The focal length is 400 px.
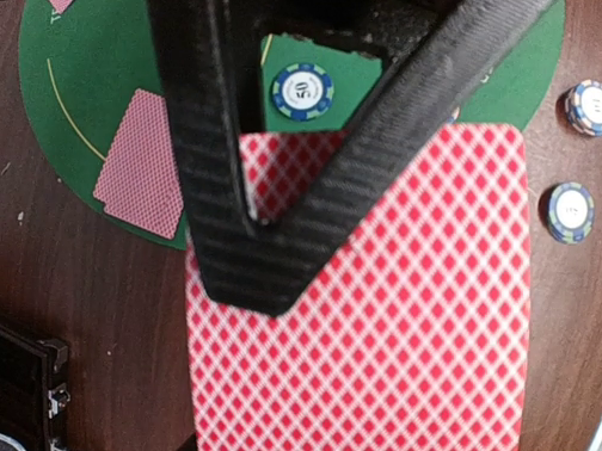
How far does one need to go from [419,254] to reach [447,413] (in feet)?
0.093

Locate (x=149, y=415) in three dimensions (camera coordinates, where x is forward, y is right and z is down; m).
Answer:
(0.285, -0.125, 0.151)

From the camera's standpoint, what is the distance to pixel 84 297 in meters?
0.289

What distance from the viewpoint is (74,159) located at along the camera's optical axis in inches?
11.25

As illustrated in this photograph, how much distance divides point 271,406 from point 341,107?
22.6cm

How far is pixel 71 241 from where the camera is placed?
0.290 m

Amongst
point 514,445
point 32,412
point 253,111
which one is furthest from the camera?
point 32,412

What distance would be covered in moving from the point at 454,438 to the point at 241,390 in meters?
0.040

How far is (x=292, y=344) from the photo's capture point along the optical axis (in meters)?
0.068

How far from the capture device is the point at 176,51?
0.053 metres

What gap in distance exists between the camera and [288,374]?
6.8cm

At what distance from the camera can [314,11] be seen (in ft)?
0.286

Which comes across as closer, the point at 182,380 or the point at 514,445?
the point at 514,445

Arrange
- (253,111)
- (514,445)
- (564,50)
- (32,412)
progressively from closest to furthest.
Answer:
1. (514,445)
2. (253,111)
3. (564,50)
4. (32,412)

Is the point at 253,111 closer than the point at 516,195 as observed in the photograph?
No

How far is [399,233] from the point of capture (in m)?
0.063

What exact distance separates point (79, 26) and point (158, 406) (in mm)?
322

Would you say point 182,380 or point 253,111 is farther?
point 182,380

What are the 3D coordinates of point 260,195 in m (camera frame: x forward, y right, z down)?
(0.068, -0.007, -0.005)

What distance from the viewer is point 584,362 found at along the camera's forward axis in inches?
9.70

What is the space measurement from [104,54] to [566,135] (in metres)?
0.364

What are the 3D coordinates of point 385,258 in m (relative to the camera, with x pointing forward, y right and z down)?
(0.064, 0.014, 0.005)

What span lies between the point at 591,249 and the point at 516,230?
260 millimetres
